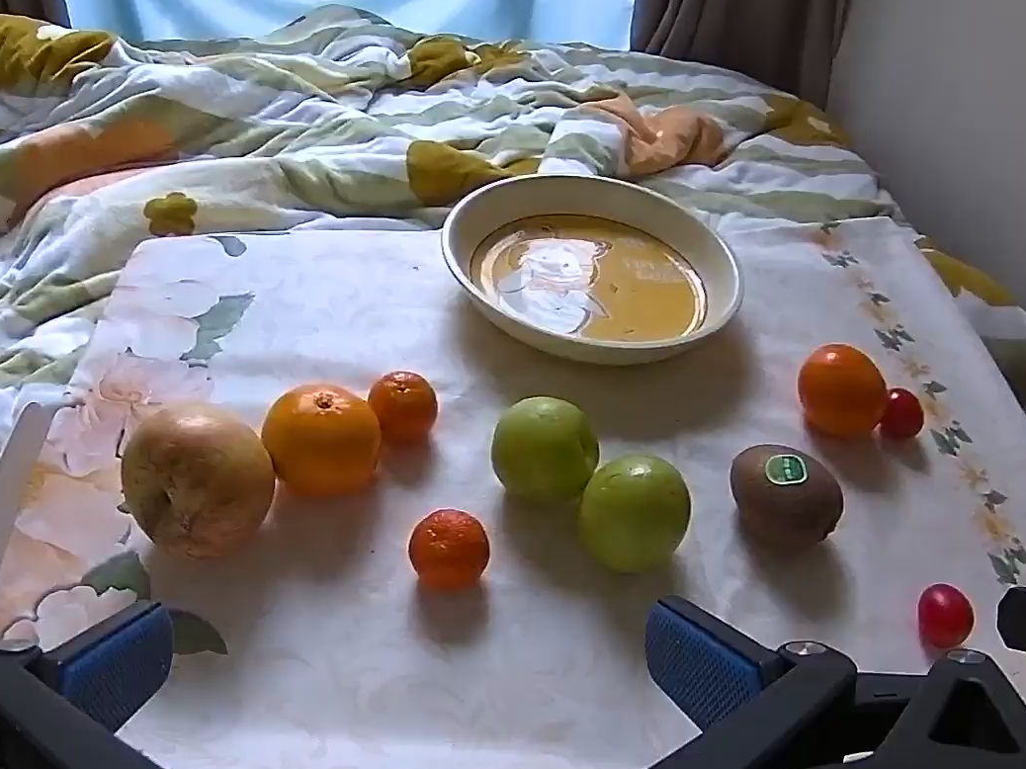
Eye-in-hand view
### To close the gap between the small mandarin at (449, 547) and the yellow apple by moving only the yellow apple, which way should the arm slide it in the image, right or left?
right

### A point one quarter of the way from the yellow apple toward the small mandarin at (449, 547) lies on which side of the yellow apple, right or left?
right

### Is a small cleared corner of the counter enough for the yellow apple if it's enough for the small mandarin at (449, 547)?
no

